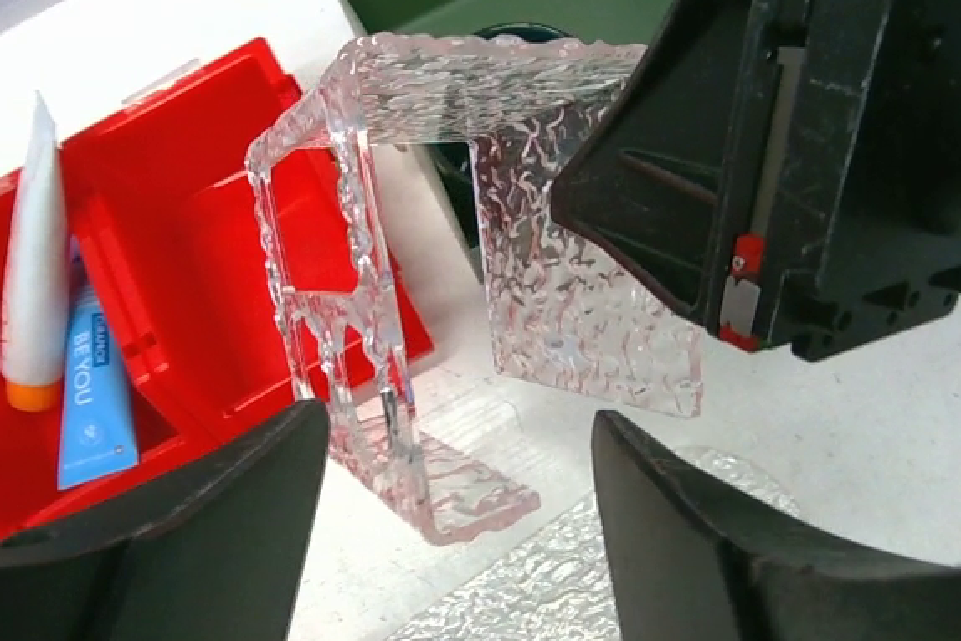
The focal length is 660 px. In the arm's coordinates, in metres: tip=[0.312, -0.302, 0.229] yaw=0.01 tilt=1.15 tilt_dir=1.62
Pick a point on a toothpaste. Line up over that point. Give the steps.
Toothpaste: pixel (37, 271)
Going straight down, the gripper lands at: (506, 481)
Gap right in the picture ≈ -0.232 m
Gap up in the picture ≈ 0.096 m
Picture right, in the arm's axes = (cos(yaw), sin(yaw)) = (cos(0.01), sin(0.01)) = (1.000, 0.010)
Picture up, in the arm's axes = (-sin(yaw), cos(yaw)) = (-0.010, 1.000)
Move = gap right × picture right + gap up × picture up = -0.232 × (1.000, 0.010) + 0.096 × (-0.010, 1.000) = (-0.233, 0.094) m
New position = tip + move = (0.312, -0.302) + (-0.233, 0.094) = (0.079, -0.208) m
Distance to move = √((-0.233)² + 0.094²) = 0.251 m
Lined up already (within 0.02 m)? 0.251 ≥ 0.02, so no
